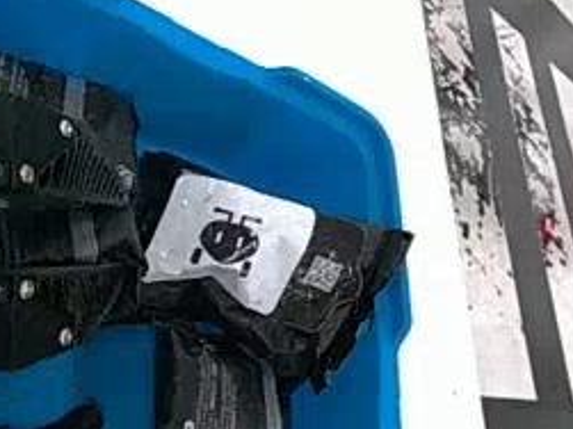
[request] What's the depth of pixel (227,359) in this frame? A rough figure will do.
[reply] 0.21 meters
[request] Who's closer to the camera, pixel (542,199) or pixel (375,325)?
[reply] pixel (375,325)
[request] What is the depth value of pixel (323,217)? A rough figure will do.
[reply] 0.22 meters
[request] Give the range difference of pixel (482,110) relative to pixel (224,320). A rough figure will do.
[reply] 2.20 meters
[request] Range to pixel (428,382)? A rough figure will do.
[reply] 0.35 meters
